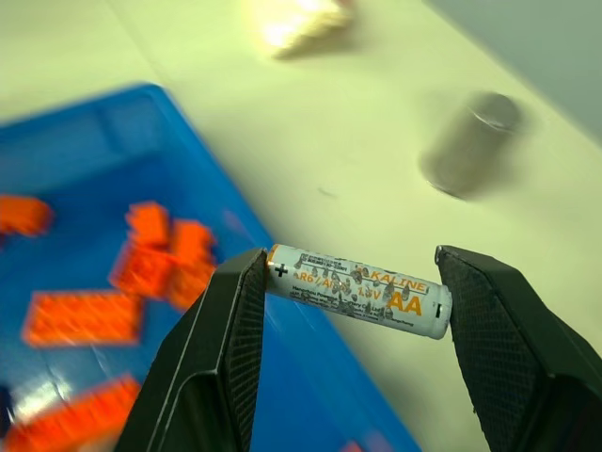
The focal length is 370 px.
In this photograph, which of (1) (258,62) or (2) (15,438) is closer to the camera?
(2) (15,438)

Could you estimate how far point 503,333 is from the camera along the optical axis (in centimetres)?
6.6

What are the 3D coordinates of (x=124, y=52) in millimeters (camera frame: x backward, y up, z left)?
(-382, 180, 179)

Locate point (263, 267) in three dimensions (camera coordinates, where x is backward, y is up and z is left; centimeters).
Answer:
(-9.6, -1.1, 0.9)

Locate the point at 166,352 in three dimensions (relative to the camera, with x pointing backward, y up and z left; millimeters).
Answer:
(-64, -22, 22)

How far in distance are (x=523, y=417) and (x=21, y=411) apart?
0.817 ft

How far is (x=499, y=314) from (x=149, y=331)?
217 millimetres

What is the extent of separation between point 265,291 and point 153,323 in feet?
0.548

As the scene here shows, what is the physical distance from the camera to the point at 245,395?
6.9 cm

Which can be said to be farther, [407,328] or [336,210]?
[336,210]

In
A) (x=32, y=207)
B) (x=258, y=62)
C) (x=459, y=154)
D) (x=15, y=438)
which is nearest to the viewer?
(x=15, y=438)

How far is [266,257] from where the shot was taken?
10.0 cm

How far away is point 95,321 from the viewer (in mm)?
225

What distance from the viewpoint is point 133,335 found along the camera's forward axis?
227 mm

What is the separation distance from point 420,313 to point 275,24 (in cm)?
41.0

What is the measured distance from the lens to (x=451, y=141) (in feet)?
1.019

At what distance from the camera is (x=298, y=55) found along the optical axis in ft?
1.340

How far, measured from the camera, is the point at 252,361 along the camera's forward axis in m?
0.075

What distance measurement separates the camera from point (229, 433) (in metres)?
0.063

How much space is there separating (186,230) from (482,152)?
0.244m

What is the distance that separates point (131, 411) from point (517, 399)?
63 millimetres

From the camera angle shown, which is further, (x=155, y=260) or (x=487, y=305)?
(x=155, y=260)

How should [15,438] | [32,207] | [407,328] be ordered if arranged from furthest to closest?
[32,207] → [15,438] → [407,328]
